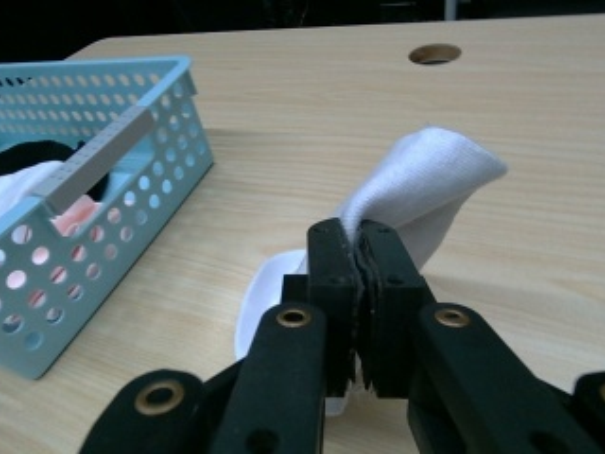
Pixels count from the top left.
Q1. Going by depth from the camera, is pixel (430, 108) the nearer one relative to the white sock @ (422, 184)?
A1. No

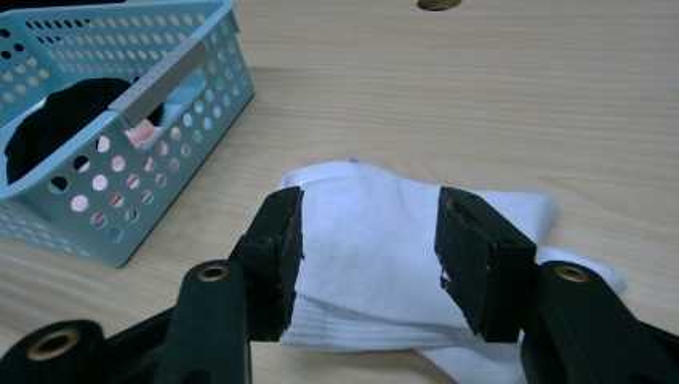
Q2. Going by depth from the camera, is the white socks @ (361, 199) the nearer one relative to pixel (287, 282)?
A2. No

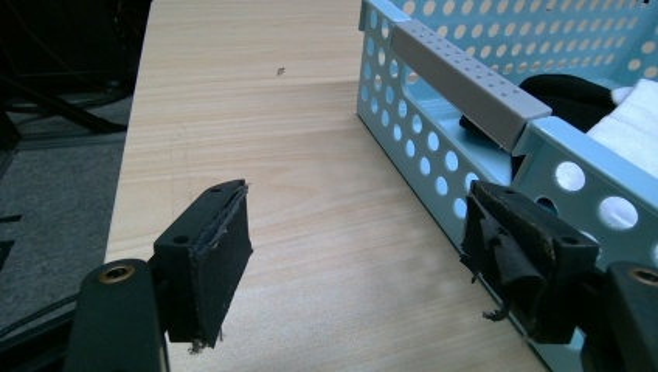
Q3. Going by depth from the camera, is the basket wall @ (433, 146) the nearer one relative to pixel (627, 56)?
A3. Yes

